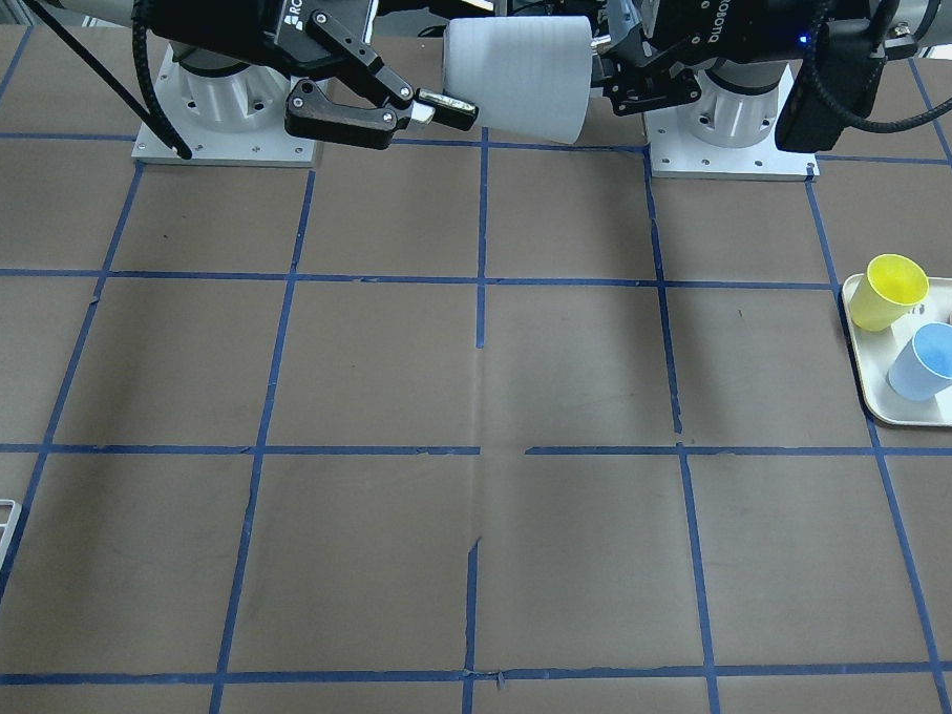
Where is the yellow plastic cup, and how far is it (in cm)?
(890, 287), 94.5 cm
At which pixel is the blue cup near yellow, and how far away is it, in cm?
(937, 354), 89.3 cm
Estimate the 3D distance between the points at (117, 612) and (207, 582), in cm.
8.9
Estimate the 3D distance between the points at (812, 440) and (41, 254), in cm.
100.5
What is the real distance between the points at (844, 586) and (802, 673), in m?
0.107
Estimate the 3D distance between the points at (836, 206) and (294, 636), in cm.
90.1
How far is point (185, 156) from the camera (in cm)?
103.9
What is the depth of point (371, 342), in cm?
91.6
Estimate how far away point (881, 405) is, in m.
0.901
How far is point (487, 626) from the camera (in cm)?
75.4
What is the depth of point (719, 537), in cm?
81.4
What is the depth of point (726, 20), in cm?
43.3
